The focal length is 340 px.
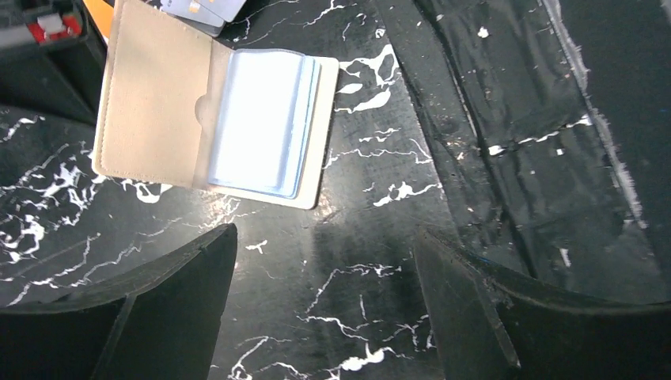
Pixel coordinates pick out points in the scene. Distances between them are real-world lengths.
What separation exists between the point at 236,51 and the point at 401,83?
0.118 metres

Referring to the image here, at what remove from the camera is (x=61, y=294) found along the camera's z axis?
271 mm

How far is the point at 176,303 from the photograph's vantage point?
0.300 feet

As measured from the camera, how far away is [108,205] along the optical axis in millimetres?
268

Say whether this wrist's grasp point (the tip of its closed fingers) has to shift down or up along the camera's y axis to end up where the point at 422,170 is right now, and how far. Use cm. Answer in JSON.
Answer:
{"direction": "up", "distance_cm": 3.2}

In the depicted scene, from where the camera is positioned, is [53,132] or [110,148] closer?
[110,148]

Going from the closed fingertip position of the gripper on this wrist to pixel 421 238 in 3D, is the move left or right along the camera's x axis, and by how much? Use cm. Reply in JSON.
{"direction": "right", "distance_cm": 4.0}

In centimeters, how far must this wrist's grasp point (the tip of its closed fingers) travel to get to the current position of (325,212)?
8.4

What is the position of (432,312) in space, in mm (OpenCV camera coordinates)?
(38, 44, 126)

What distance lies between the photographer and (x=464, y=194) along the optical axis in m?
0.221

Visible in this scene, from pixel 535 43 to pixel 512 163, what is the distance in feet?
0.254

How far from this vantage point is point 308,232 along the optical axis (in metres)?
0.235

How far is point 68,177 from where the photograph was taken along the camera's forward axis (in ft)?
0.907

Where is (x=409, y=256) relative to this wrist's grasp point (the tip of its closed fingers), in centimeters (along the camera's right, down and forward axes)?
(5.4, 2.3, 7.2)

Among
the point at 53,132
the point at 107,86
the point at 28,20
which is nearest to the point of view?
the point at 28,20

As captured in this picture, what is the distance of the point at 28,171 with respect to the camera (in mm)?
285

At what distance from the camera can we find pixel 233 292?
24.3cm

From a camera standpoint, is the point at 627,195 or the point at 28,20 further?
the point at 627,195

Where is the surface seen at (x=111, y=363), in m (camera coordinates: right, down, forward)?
(-0.042, 0.033, 0.065)

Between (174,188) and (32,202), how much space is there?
0.442ft

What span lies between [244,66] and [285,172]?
80 mm

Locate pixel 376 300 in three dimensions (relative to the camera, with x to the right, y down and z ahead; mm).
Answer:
(31, 70, 223)

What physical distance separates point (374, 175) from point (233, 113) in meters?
0.106

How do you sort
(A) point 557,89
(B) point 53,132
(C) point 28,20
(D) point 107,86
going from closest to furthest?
(C) point 28,20, (D) point 107,86, (A) point 557,89, (B) point 53,132

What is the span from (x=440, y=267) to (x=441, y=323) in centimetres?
1.9

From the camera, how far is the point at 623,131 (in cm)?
20.0

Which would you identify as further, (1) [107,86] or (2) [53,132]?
(2) [53,132]
